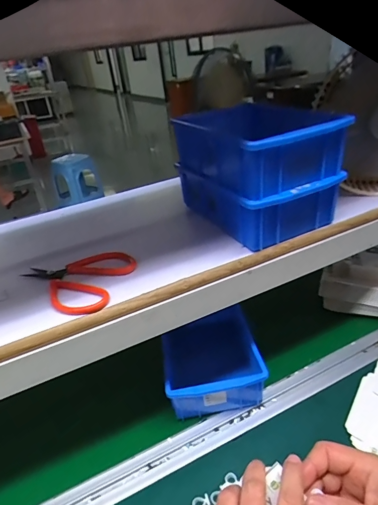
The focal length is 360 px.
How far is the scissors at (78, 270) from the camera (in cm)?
39.0
